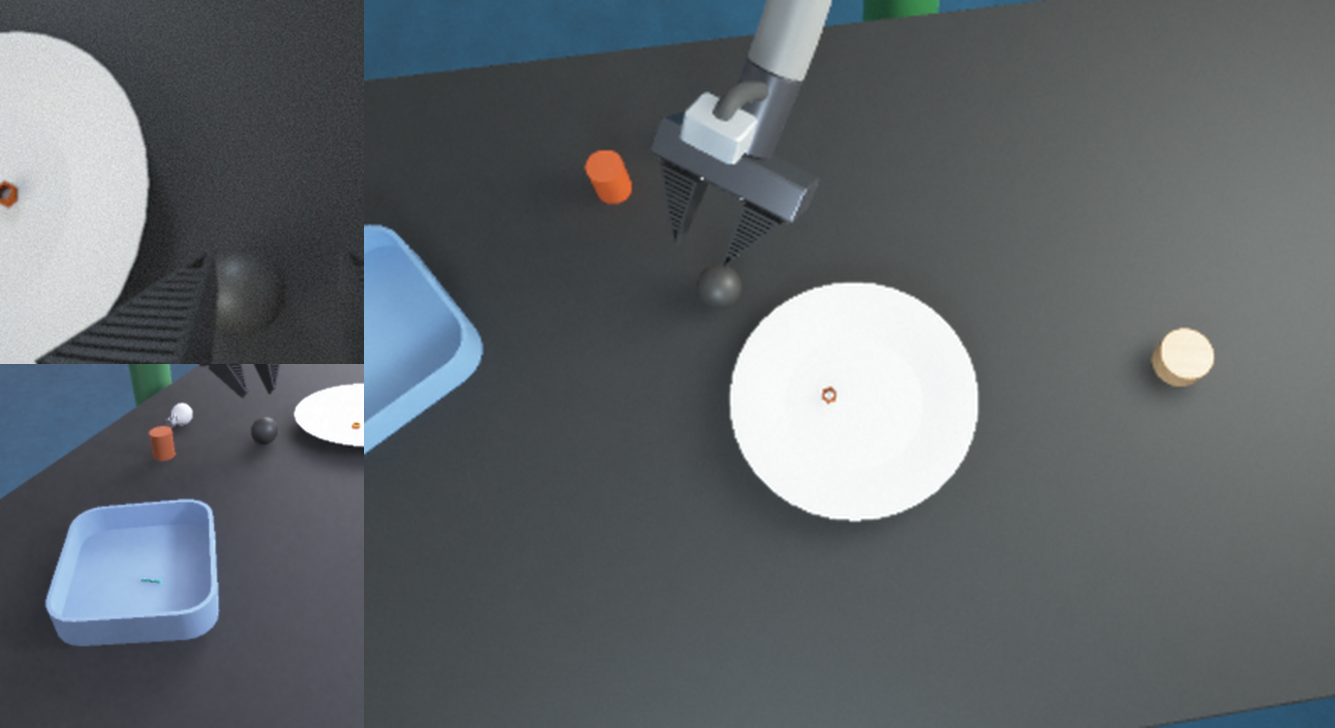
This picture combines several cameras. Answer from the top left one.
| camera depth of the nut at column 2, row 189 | 23.6 centimetres |
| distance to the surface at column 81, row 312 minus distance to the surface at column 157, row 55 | -7.2 centimetres |
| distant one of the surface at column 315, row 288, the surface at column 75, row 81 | the surface at column 75, row 81 |
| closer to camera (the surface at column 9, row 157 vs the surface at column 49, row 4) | the surface at column 9, row 157 |
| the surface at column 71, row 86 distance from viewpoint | 24.8 centimetres |
